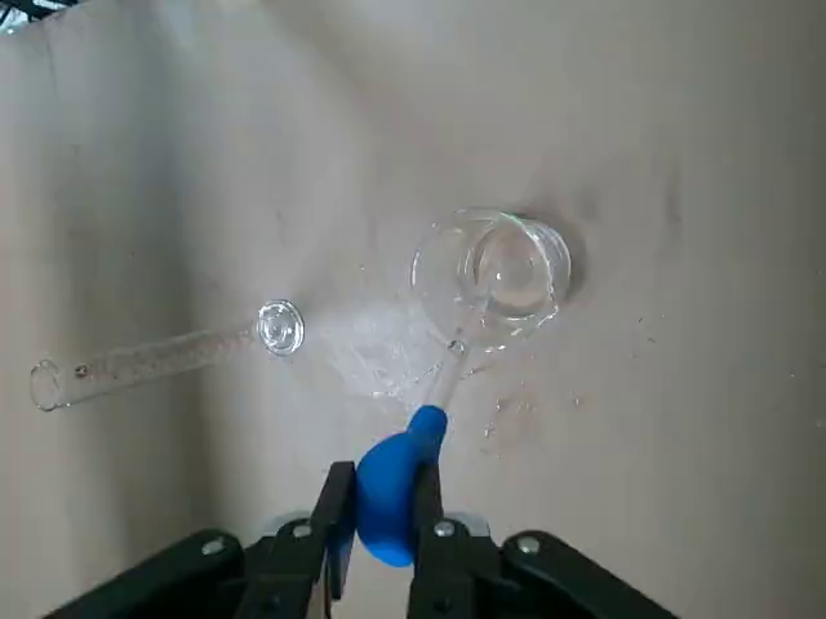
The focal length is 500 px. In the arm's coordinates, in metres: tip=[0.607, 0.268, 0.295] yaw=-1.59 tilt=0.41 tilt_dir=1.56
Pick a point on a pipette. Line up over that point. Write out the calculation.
Pipette: at (391, 490)
Spot straight below the gripper: (543, 337)
Offset right in the picture: about 0.009 m (as if seen from straight overhead; perspective puts the point's pixel left of the landing spot)
Offset up in the picture: about 0.007 m (as if seen from straight overhead; perspective puts the point's pixel below the landing spot)
Picture right, in the arm's axes = (cos(yaw), sin(yaw)) = (cos(-1.59), sin(-1.59)) = (-0.019, -1.000)
Picture up, in the arm's axes = (-sin(yaw), cos(yaw)) = (1.000, -0.019)
Move = offset right * picture right + offset up * picture up = 0.009 * (-0.019, -1.000) + 0.007 * (1.000, -0.019) = (0.007, -0.009) m
Goal = tip + move = (0.607, 0.268) + (0.007, -0.009) = (0.614, 0.259) m
Length of the move = sqrt(0.007^2 + (-0.009)^2) = 0.011 m
Lined up before moving (within 0.02 m)? 0.011 < 0.02, so yes
